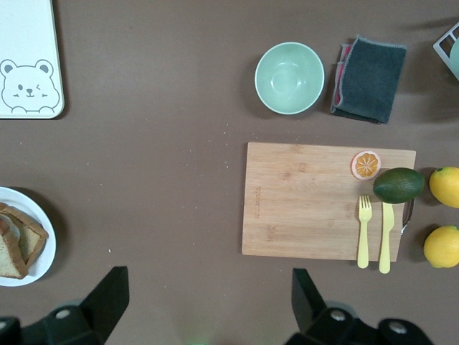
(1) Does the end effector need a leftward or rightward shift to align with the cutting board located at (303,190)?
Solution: right
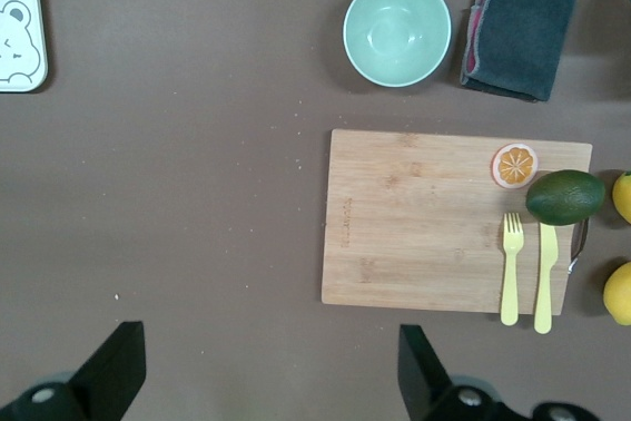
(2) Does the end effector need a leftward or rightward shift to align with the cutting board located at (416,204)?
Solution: right
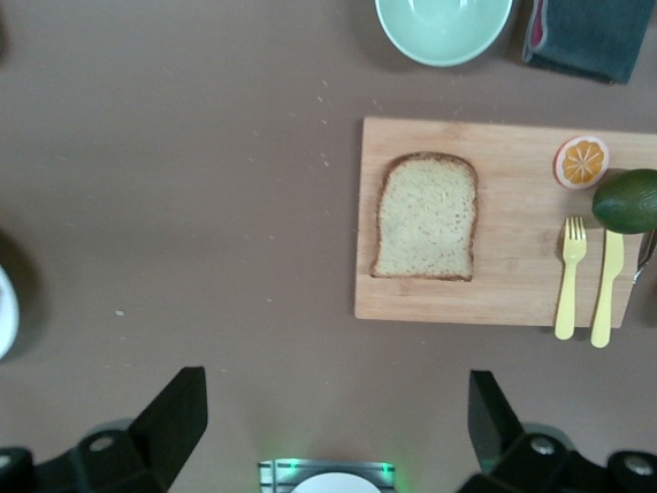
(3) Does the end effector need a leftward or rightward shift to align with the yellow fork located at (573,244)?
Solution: right
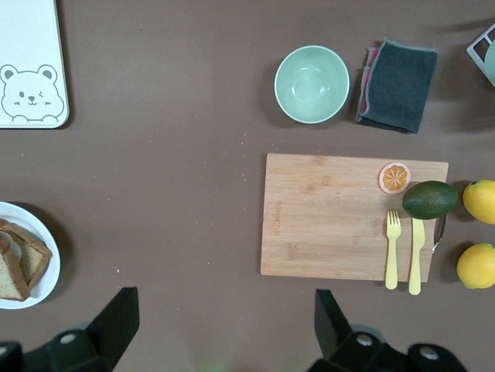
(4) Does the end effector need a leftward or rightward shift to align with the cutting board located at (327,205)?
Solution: right
